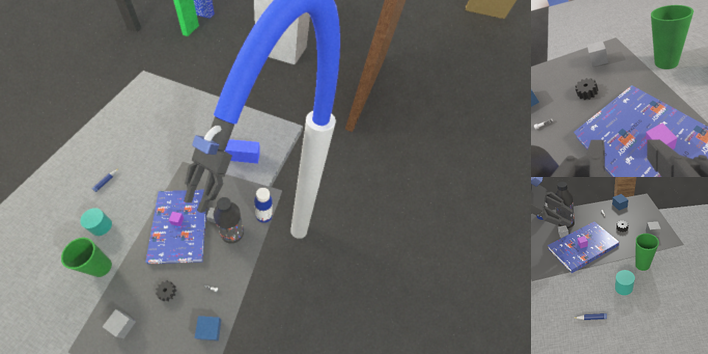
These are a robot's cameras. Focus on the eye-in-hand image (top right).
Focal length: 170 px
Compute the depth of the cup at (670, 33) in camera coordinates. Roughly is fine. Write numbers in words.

Twenty-nine centimetres

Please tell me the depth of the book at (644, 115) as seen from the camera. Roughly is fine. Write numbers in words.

Twenty-six centimetres

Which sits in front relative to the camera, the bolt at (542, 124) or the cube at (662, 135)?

The cube

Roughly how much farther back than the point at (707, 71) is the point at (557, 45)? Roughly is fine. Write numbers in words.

Fifteen centimetres

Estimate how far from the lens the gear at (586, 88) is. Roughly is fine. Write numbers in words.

Thirty-one centimetres

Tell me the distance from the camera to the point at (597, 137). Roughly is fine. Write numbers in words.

Twenty-four centimetres

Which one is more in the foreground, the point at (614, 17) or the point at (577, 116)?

The point at (577, 116)

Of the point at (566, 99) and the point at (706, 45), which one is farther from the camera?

The point at (706, 45)

